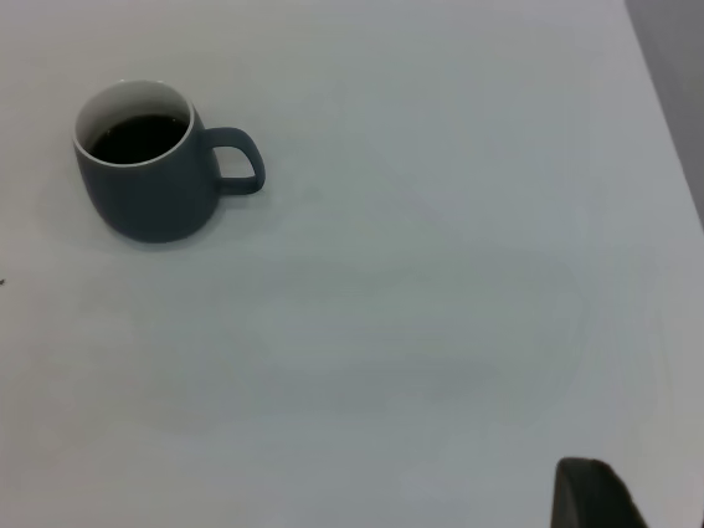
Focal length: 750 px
Operator: Is the cup small enough across to fit a 7 inches opening?
Robot: yes
Operator: I'd like the distance from the camera to the handle. [inches]
Robot: 21.8
